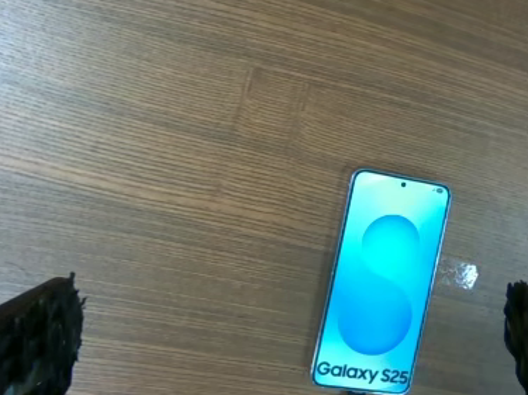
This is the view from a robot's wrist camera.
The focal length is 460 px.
<question>Robot, is the phone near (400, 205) under 52 cm from your finger tips?</question>
<answer>Yes</answer>
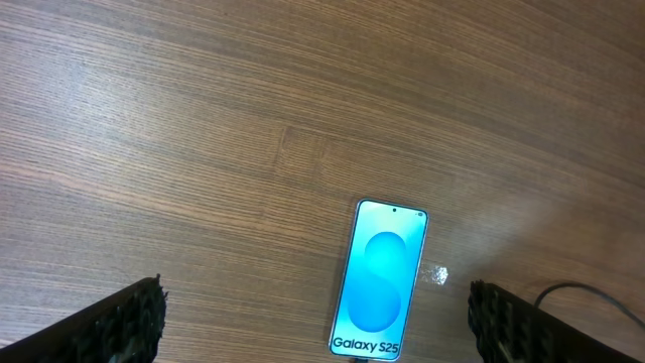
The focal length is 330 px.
<question>Robot, is the phone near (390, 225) under 50 cm from your finger tips?</question>
<answer>Yes</answer>
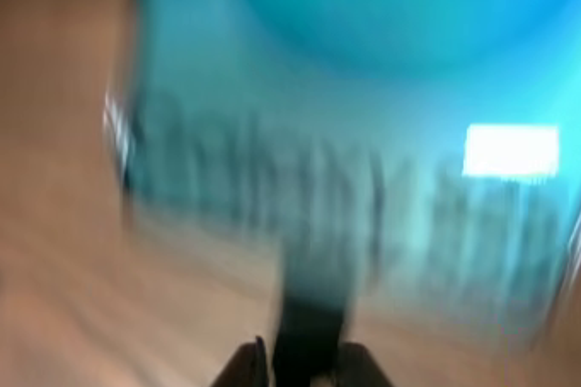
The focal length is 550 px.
<question>Robot, is the phone under 4 cm from your finger tips?</question>
<answer>No</answer>
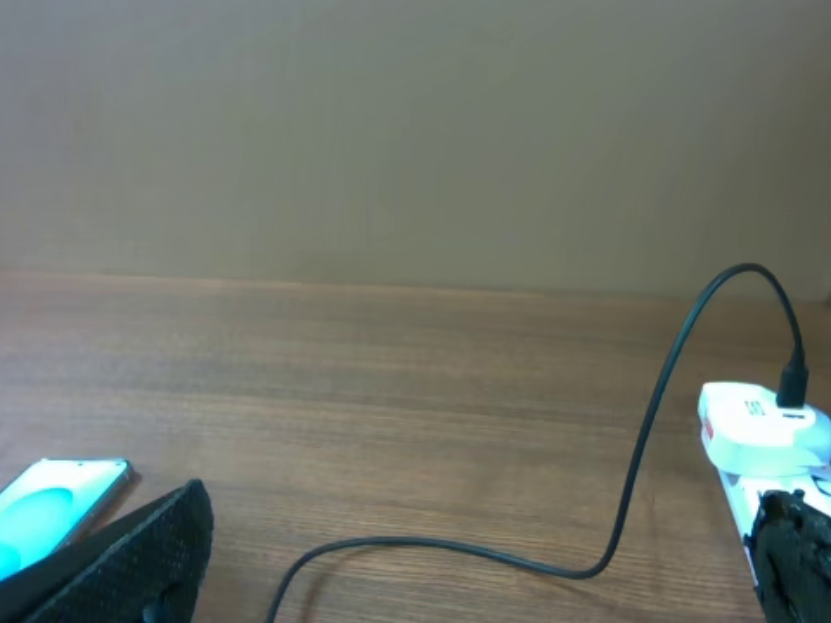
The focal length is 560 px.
<question>Robot, is the phone under 20 cm from your finger tips?</question>
<answer>No</answer>
